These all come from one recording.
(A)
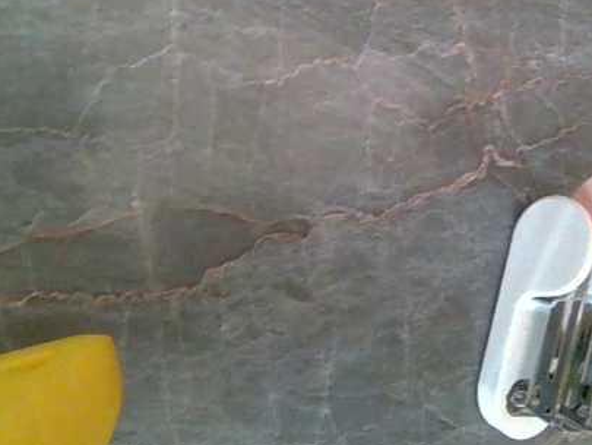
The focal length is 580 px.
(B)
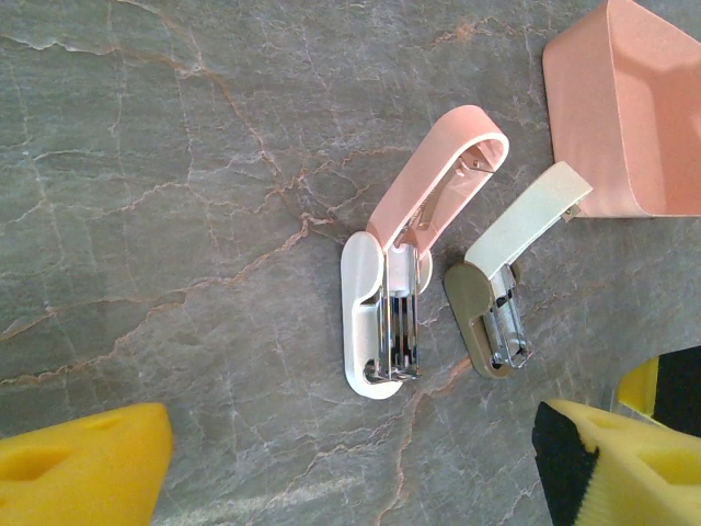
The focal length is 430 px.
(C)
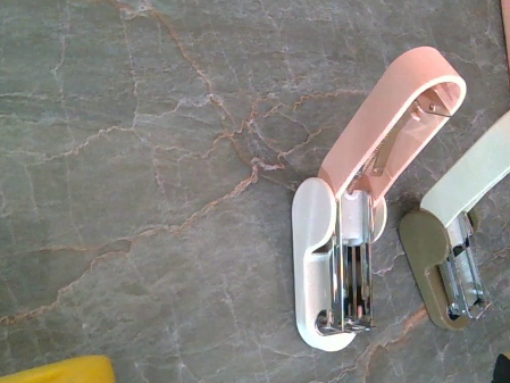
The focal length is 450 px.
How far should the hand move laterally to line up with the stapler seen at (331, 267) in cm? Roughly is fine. Right 1 centimetre.
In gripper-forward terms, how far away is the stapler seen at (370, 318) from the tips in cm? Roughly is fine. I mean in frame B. 7 centimetres.
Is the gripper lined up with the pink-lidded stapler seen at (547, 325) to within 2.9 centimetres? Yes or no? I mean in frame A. No.
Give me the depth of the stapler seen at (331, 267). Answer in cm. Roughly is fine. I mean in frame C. 17 centimetres.
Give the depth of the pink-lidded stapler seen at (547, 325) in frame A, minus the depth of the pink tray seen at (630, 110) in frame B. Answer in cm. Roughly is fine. -19 centimetres.
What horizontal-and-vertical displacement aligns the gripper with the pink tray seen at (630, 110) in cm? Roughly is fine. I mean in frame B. Right 22 centimetres; up 3 centimetres.
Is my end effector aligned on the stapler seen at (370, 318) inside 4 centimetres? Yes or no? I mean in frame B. Yes.
